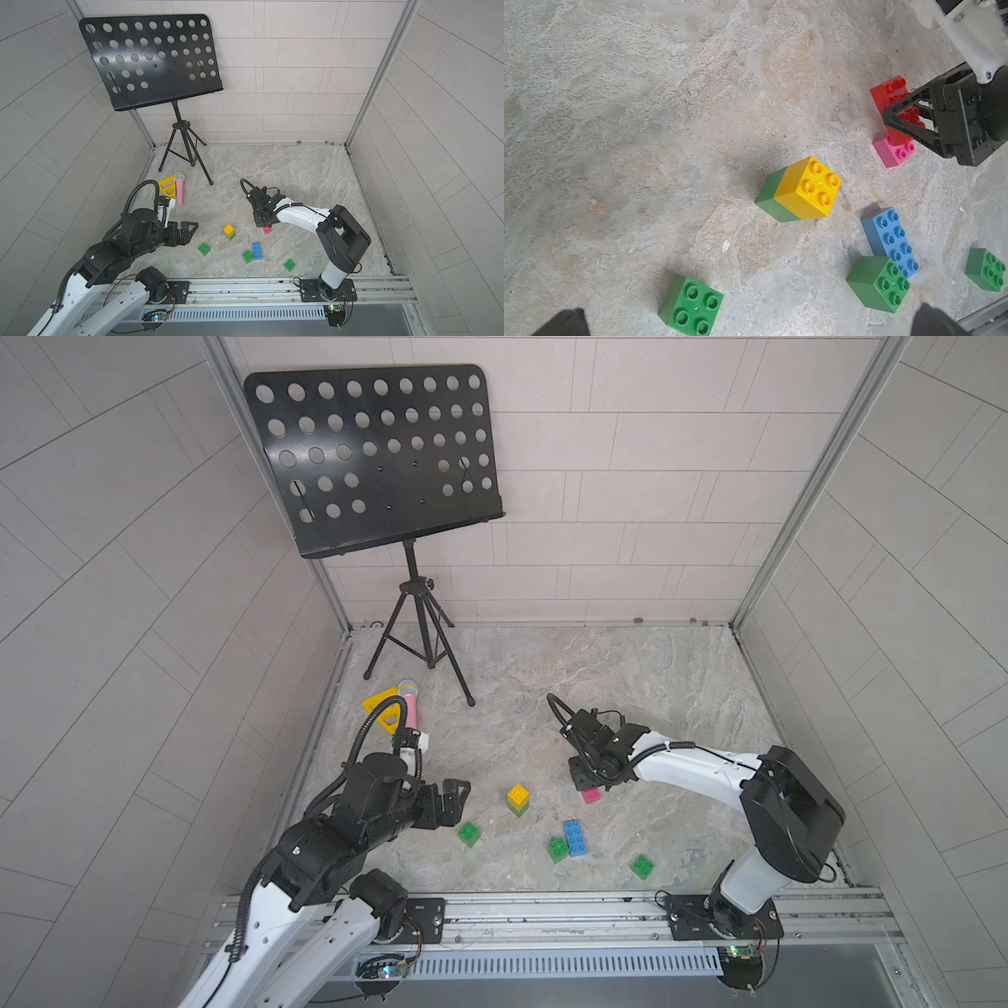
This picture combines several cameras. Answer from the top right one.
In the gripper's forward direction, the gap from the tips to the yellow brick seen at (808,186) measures 14.7 cm.
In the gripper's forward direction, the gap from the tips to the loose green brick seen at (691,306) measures 9.9 cm.
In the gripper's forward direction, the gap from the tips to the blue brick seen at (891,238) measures 19.3 cm.
